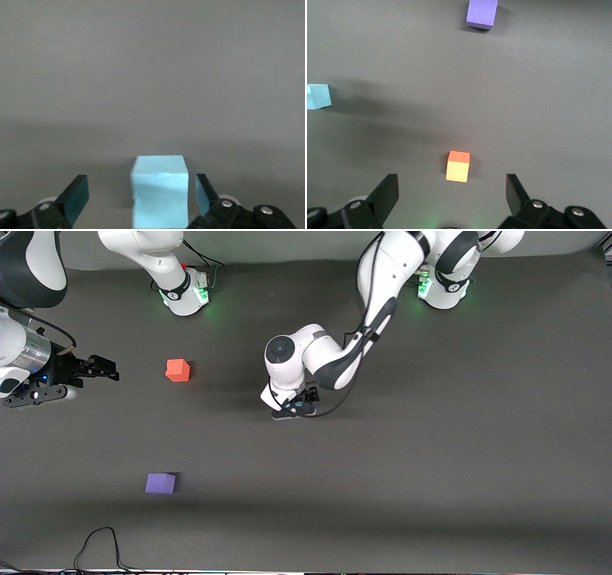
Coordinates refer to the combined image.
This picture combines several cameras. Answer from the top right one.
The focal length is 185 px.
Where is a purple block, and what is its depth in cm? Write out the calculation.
Location: (481, 12)
Opposite edges: (467, 11), (495, 15)
Size in the image = √((495 − 467)² + (15 − 11)²) = 28 px
True size ≈ 6.2 cm
Distance = focal length × true size ÷ size in the image = 185 × 6.2 ÷ 28 = 41.0 cm
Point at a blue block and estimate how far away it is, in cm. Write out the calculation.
Location: (318, 96)
Opposite edges: (319, 84), (319, 108)
Size in the image = 108 − 84 = 24 px
True size ≈ 6.7 cm
Distance = focal length × true size ÷ size in the image = 185 × 6.7 ÷ 24 = 51.6 cm
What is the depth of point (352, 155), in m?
0.58
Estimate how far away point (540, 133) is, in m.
0.53
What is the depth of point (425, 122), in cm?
54.2
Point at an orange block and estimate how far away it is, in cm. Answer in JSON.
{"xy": [458, 166], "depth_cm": 51.0}
